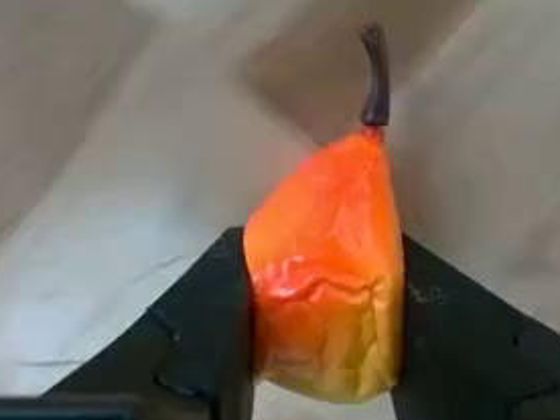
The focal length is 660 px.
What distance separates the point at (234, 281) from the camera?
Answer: I'd say 8.6 cm.
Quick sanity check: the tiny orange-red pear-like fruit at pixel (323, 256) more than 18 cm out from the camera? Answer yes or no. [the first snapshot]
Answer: no
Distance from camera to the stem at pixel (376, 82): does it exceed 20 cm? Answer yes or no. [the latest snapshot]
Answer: no
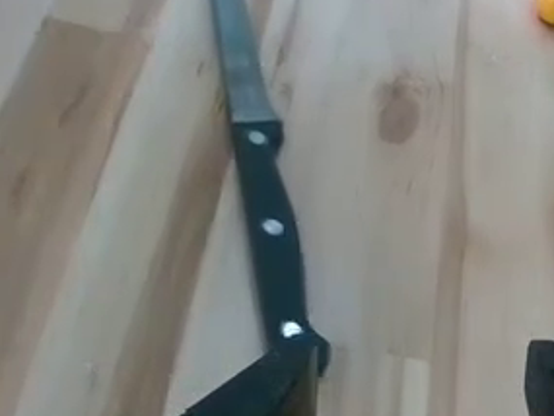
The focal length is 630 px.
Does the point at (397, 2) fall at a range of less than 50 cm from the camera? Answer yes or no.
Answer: yes
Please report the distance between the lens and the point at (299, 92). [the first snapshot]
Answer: That's 10.2 cm.
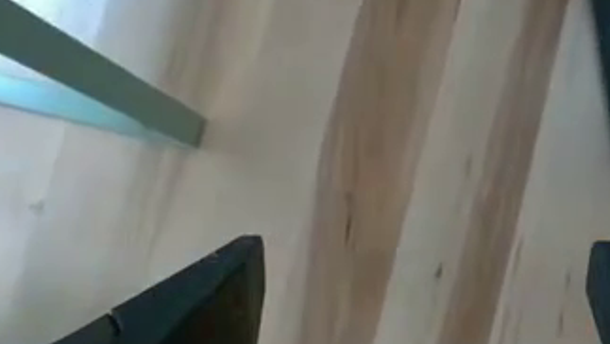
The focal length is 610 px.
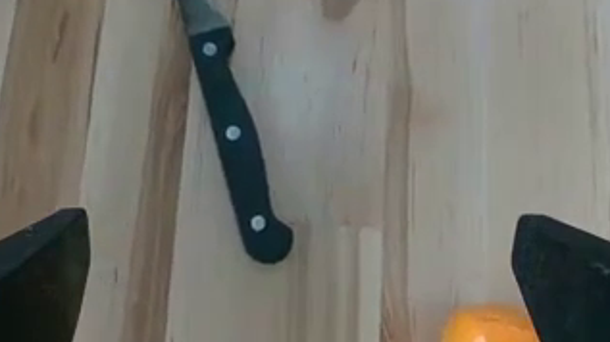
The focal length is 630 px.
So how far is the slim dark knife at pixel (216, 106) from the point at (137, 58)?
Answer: It comes to 4.7 cm.
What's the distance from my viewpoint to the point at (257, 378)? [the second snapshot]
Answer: Roughly 8.7 cm.
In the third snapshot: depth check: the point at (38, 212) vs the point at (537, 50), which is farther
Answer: The farther one is the point at (38, 212).
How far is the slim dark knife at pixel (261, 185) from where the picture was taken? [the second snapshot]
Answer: Its depth is about 24.0 cm.
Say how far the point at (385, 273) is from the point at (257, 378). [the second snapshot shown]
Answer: 15.6 cm
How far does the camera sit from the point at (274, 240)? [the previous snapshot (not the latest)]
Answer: Somewhere near 26.8 cm.
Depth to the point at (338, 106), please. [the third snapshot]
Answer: It's about 26.8 cm away.
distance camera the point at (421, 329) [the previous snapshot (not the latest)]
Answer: Estimated at 24.0 cm.
